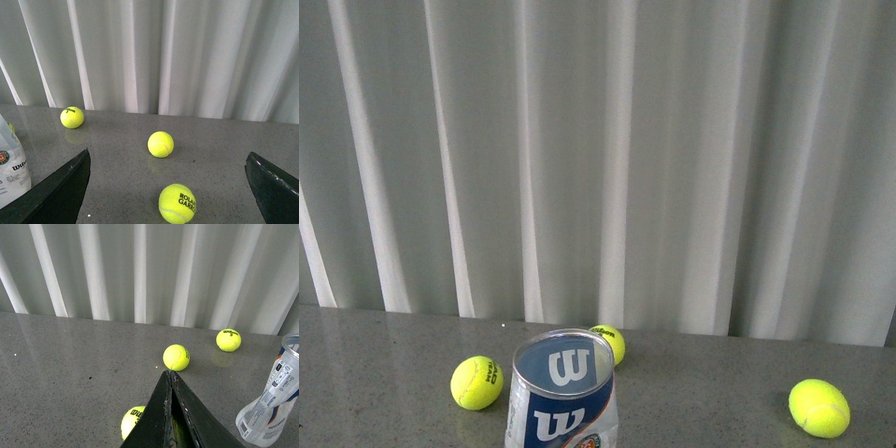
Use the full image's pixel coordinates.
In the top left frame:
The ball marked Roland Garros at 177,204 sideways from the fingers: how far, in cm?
Right: 3.9cm
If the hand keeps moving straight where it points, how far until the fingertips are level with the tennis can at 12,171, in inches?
Approximately 5.7in
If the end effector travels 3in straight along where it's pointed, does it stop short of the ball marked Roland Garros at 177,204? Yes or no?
Yes
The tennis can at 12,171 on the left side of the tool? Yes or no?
Yes
